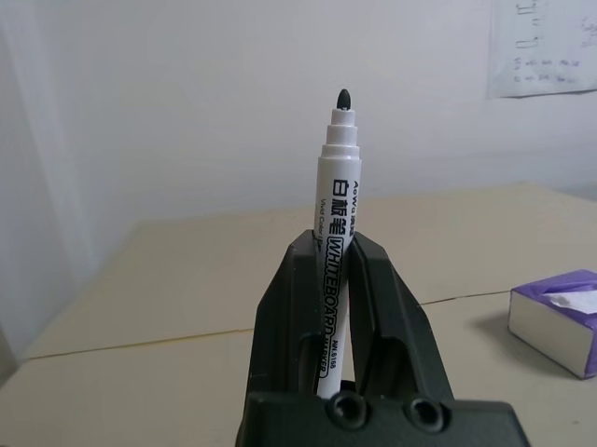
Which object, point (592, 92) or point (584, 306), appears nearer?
point (584, 306)

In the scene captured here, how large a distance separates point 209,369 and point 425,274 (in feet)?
1.123

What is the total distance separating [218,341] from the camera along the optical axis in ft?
1.483

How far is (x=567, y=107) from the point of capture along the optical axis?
1.050 metres

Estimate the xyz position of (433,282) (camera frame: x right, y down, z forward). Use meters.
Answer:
(0.197, 0.086, 0.537)

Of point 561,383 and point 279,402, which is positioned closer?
point 279,402

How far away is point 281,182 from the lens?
998 mm

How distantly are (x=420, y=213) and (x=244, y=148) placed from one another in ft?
1.534

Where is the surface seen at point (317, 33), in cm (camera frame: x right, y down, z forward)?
(4.8, -46.8, 90.3)

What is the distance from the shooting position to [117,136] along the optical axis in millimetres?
918

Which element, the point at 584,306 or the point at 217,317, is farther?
the point at 217,317

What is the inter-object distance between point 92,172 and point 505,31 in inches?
44.64

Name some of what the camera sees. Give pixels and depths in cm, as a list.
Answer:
- black-tipped marker (335, 242): 12.4 cm

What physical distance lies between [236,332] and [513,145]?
0.984 meters

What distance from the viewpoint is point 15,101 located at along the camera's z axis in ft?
2.684

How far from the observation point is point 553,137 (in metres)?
1.068

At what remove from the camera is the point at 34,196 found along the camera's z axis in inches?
34.27

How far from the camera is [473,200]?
2.884 ft
